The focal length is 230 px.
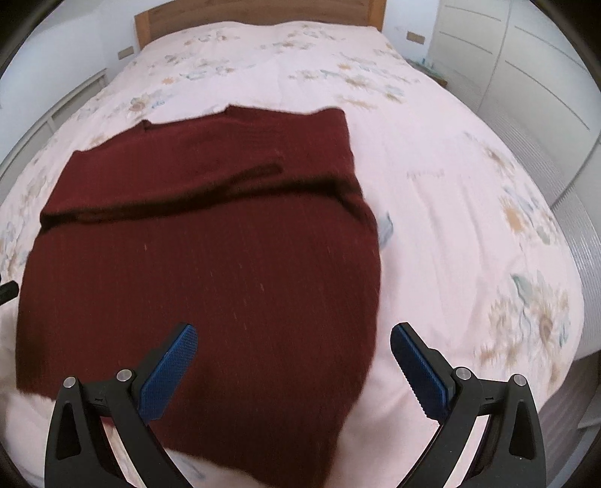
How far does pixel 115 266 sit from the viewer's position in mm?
184

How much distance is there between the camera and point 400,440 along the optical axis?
12.7 cm

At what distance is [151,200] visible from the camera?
22.0 centimetres

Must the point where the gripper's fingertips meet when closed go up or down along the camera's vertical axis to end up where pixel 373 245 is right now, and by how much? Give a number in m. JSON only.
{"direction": "up", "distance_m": 0.046}

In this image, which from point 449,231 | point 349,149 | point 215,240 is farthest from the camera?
point 349,149

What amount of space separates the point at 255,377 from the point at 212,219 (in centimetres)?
14.7

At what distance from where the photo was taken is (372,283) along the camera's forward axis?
0.598ft

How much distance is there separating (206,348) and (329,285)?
108 millimetres

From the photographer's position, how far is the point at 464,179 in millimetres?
275

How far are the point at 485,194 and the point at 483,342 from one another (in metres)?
0.239

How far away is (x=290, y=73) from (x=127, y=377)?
0.650 metres

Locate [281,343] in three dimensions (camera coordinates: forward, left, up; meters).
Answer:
(0.161, 0.011, -0.063)

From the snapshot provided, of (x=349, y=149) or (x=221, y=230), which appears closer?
(x=221, y=230)

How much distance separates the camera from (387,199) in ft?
0.791

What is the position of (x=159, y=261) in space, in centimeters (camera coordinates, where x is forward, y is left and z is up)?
(19.0, 12.7, -0.5)

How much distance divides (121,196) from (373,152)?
1.112 feet

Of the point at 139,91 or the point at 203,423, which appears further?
the point at 139,91

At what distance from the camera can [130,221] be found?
21.2 centimetres

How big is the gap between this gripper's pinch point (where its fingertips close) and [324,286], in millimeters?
59

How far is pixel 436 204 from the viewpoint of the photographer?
0.800ft

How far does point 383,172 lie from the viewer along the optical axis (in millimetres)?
264

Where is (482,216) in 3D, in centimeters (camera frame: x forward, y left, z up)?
(24.2, -25.6, 5.6)

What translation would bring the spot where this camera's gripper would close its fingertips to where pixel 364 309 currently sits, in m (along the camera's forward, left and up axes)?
(0.044, -0.052, -0.004)

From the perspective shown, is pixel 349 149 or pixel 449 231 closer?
pixel 449 231

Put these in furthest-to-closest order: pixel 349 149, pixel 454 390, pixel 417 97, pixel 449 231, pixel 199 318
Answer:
pixel 417 97 → pixel 349 149 → pixel 449 231 → pixel 199 318 → pixel 454 390

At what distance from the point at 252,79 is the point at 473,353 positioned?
648 millimetres

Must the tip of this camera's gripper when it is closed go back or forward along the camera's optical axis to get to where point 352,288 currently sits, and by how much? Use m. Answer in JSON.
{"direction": "forward", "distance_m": 0.052}
